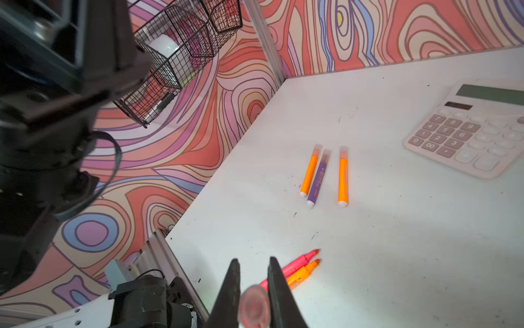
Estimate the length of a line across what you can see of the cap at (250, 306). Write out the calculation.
True size ~ 1.1 cm
Edge pixels: (238, 306), (269, 306)
Size in the image = 269 - 238 = 31 px
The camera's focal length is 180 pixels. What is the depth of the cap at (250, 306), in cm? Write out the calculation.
Depth = focal length * true size / size in the image = 180 * 1.1 / 31 = 6.4 cm
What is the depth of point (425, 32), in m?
0.44
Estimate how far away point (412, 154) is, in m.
0.33
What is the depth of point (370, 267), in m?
0.27
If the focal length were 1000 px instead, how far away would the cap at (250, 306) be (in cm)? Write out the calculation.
Depth = focal length * true size / size in the image = 1000 * 1.1 / 31 = 35.5 cm
